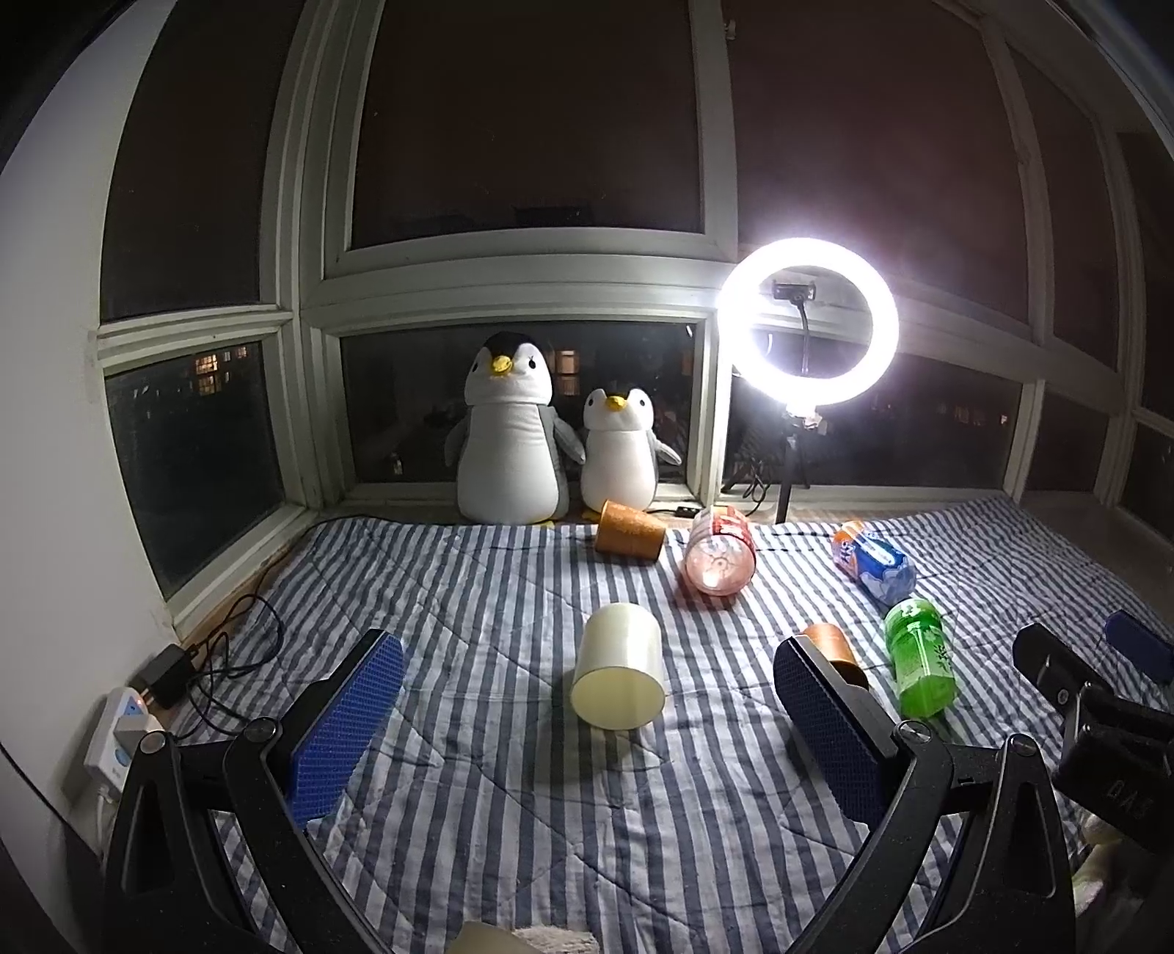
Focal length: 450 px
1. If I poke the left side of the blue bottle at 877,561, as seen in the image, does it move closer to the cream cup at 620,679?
no
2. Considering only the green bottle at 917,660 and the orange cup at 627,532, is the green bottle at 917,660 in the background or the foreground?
the foreground
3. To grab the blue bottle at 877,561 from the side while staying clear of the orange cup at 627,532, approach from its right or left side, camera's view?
right
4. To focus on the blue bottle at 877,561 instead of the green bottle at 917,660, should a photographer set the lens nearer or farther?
farther
